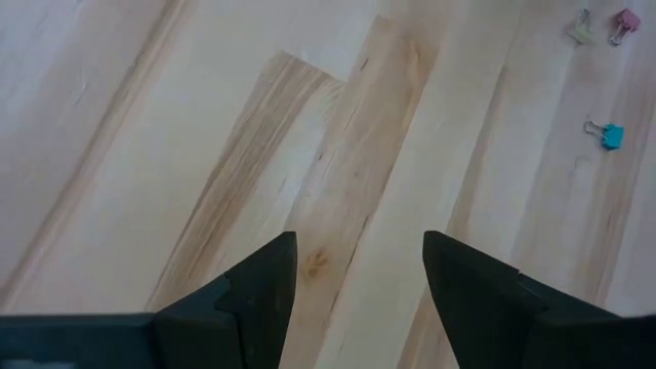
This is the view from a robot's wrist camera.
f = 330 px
<question>Estimate how much forward motion is left before the fingertips draw even with the blue binder clip.</question>
<answer>~12.6 cm</answer>
<question>Is the blue binder clip to the gripper's left or to its right?</question>
<answer>right</answer>
